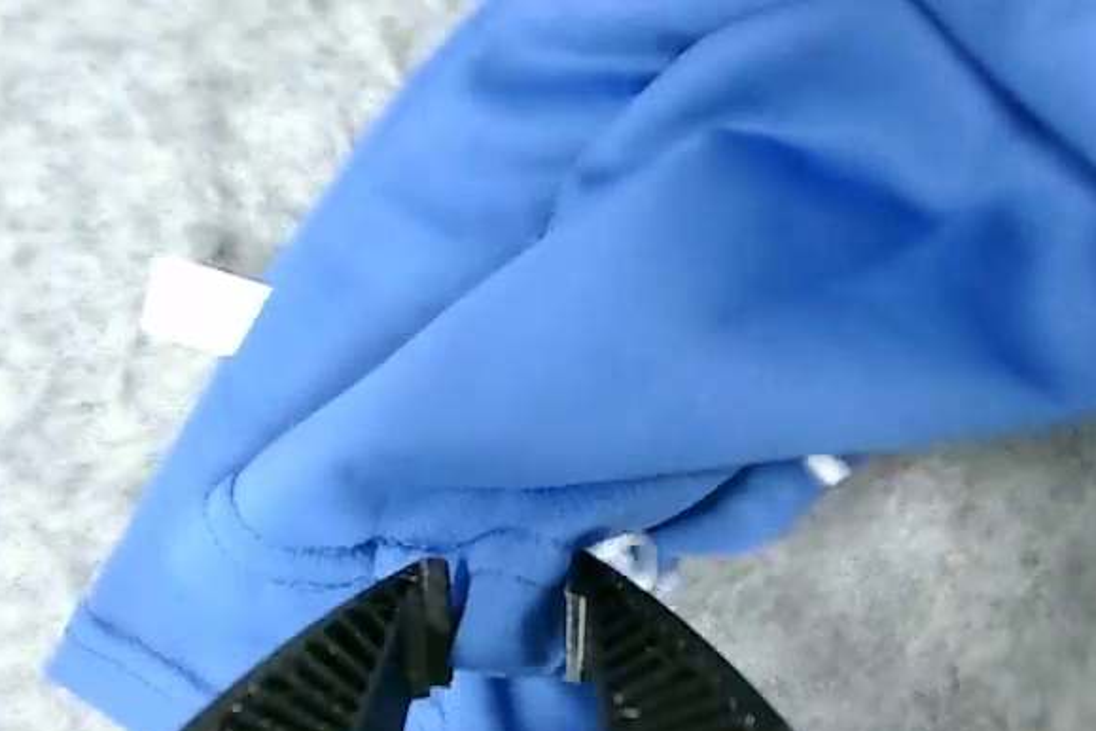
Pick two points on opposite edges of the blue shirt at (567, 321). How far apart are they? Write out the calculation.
True span ≈ 9.8 cm
Opposite edges: (388, 104), (753, 546)
Span in the image = √((753 − 388)² + (546 − 104)²) = 573 px
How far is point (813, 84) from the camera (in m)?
0.133
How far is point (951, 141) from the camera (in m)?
0.135
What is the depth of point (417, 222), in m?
0.150
